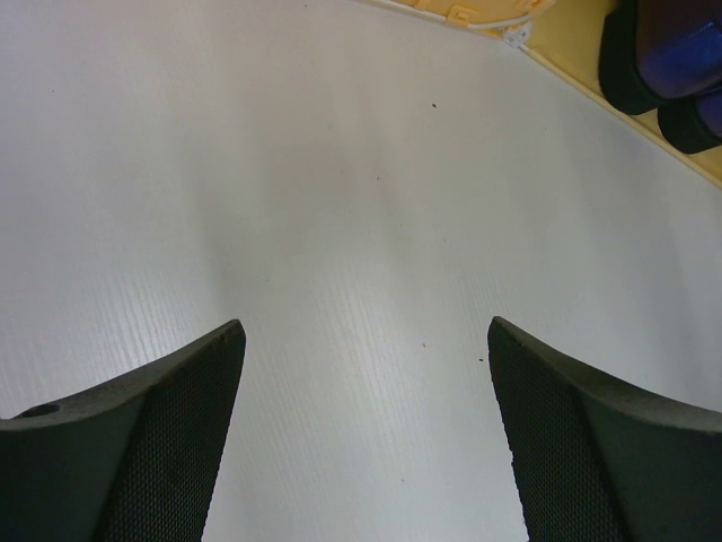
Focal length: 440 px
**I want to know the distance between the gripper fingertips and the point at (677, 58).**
The fingertips are 14.8 inches from the point at (677, 58).

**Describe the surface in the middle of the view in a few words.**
A plain, pale grey-white surface.

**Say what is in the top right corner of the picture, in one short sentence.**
There are rounded, dark blue-purple objects with blackish ends on something yellow, but I can't tell exactly what they are.

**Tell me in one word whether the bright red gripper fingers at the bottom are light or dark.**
Dark

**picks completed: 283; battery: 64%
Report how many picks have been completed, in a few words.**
283 picks completed.

